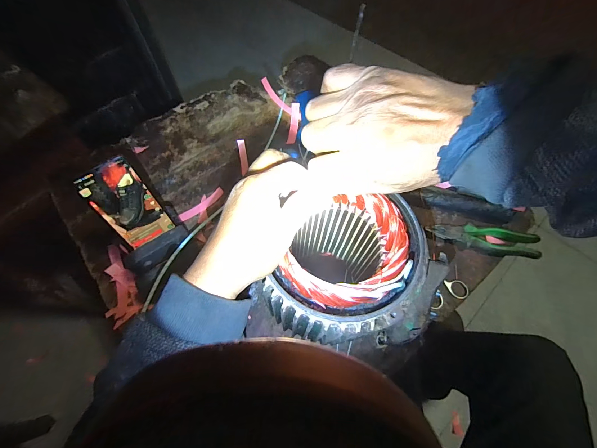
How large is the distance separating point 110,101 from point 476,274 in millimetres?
1213

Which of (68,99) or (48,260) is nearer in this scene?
(48,260)

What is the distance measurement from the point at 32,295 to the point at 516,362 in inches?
46.53

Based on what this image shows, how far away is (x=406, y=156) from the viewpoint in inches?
8.20

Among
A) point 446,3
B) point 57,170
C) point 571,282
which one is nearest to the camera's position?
point 57,170

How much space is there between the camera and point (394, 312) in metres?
0.256

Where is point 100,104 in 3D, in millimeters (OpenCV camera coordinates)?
(-687, -416, 975)

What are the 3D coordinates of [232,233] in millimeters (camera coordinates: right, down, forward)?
(-56, 8, 237)

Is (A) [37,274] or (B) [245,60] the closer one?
(A) [37,274]

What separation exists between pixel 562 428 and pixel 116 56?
1.437 m

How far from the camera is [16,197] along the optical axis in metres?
0.681

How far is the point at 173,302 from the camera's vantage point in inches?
8.70

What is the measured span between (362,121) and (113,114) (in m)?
1.129

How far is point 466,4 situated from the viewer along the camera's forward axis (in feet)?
5.568

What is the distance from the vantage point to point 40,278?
2.622 ft

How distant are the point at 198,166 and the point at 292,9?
184.3cm

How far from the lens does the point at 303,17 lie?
75.38 inches

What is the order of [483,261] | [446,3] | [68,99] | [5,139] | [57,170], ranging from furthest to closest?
[446,3] → [68,99] → [5,139] → [57,170] → [483,261]

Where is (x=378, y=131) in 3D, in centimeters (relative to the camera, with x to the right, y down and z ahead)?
(5.8, -6.7, 20.4)

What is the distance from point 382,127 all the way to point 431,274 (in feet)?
0.675

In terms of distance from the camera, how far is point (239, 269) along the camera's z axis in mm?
235

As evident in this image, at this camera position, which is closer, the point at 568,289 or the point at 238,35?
the point at 568,289

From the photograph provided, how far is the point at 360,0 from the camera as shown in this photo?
1828mm
